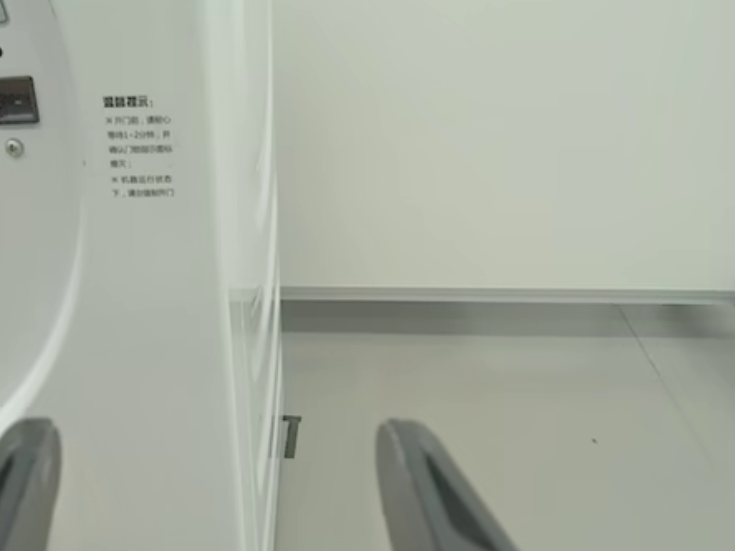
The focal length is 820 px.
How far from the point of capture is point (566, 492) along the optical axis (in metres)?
0.86

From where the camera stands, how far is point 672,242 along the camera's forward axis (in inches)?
42.26

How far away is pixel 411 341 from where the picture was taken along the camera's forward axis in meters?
1.15

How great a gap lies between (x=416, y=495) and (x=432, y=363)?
99.8cm

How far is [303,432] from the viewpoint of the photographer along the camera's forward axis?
93.5 centimetres

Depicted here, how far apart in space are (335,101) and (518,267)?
304 millimetres

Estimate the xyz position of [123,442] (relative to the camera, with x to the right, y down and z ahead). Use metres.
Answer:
(-0.131, 0.087, 0.424)

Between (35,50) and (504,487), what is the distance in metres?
0.66

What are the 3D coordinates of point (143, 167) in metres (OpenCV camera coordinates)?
(-0.100, -0.050, 0.366)

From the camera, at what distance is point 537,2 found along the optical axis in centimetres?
94.9

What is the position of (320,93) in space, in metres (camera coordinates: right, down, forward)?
(-0.059, -0.203, 0.979)

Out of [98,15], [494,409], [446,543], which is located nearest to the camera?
[446,543]

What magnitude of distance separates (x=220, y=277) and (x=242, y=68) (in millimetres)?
114

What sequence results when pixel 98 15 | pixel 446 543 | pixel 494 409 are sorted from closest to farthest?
pixel 446 543 < pixel 98 15 < pixel 494 409

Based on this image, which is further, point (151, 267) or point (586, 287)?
point (586, 287)

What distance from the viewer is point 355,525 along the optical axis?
0.79 meters

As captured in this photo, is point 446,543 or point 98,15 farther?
point 98,15

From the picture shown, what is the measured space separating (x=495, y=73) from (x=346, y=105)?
0.524ft

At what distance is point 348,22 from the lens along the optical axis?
947 mm

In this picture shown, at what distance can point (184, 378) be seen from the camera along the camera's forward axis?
0.41 metres

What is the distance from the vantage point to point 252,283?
50.5 centimetres

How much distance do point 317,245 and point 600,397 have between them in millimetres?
383

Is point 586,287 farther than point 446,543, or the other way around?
point 586,287
